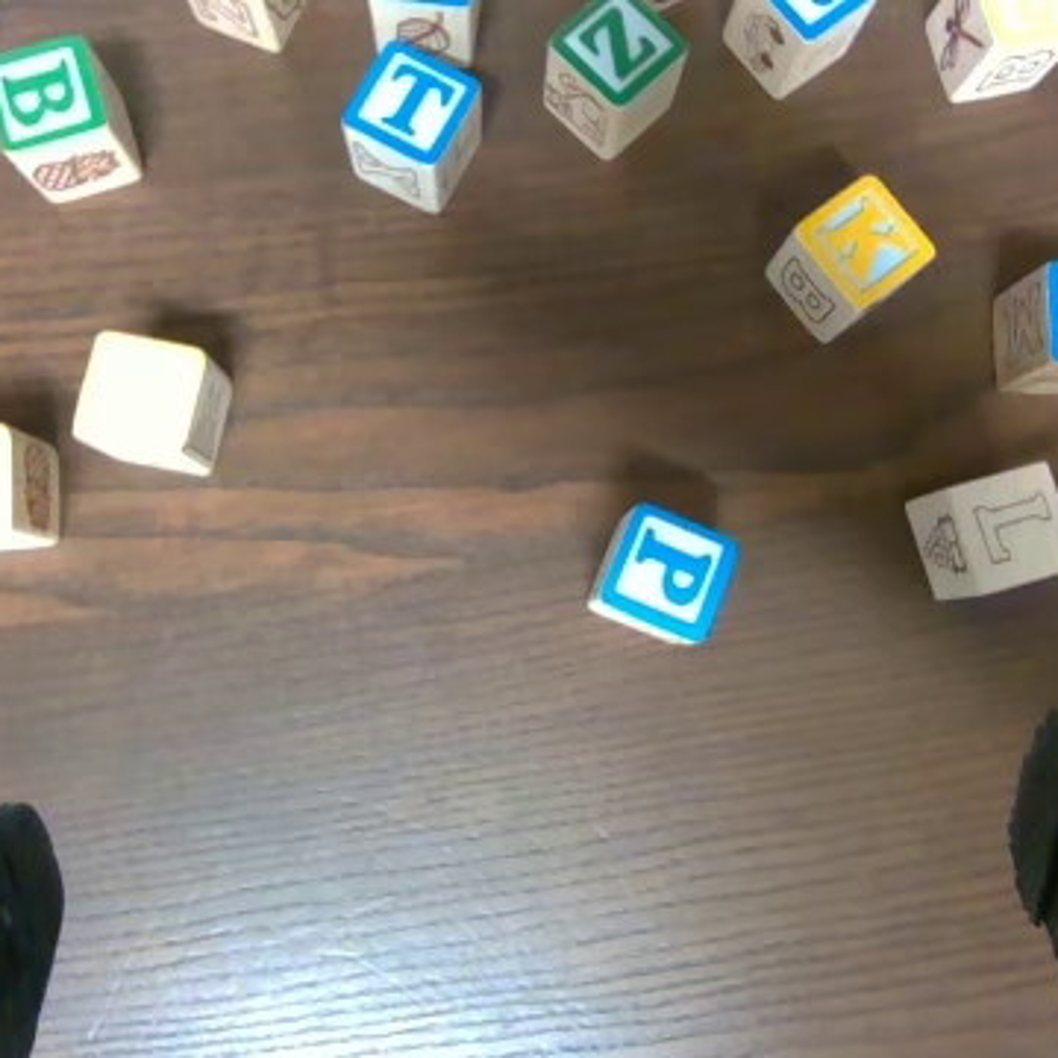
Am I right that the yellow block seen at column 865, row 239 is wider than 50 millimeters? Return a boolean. false
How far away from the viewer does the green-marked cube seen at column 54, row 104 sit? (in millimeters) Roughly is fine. 262
